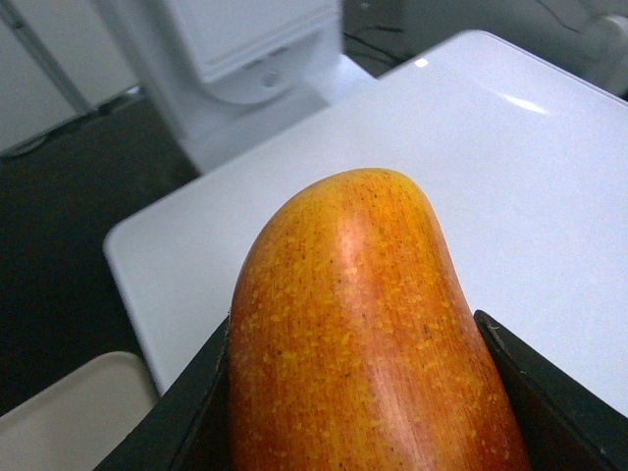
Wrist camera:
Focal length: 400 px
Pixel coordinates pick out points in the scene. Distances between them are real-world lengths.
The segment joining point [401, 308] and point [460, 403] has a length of 18 mm.
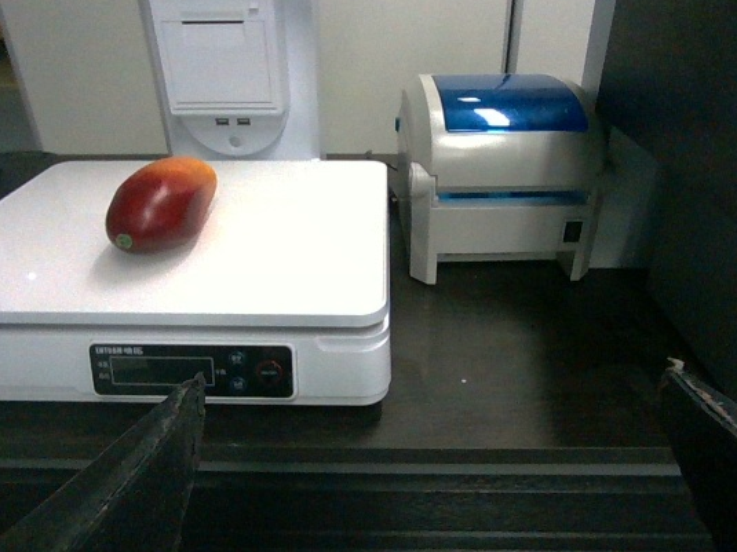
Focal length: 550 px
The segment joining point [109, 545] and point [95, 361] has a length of 318 mm.
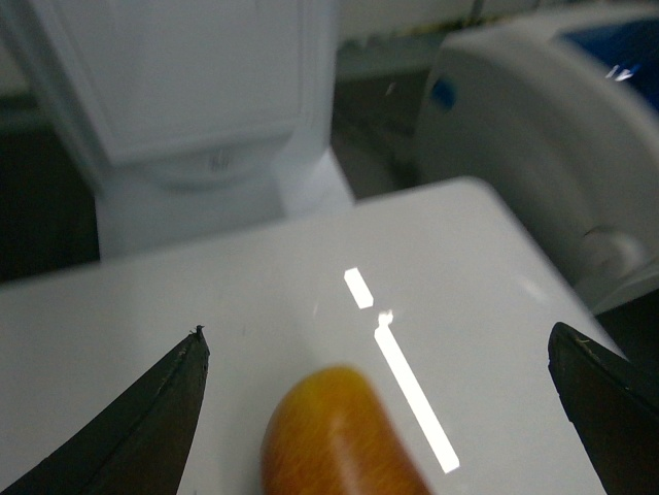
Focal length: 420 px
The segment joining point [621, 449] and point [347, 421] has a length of 105 mm.
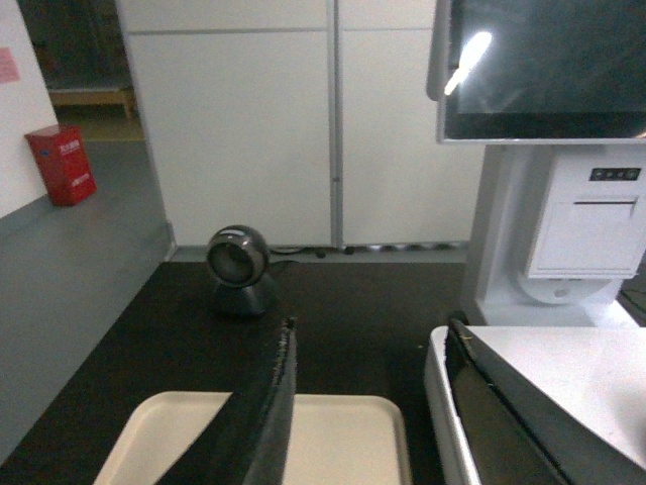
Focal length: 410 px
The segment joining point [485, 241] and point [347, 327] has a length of 224 mm.
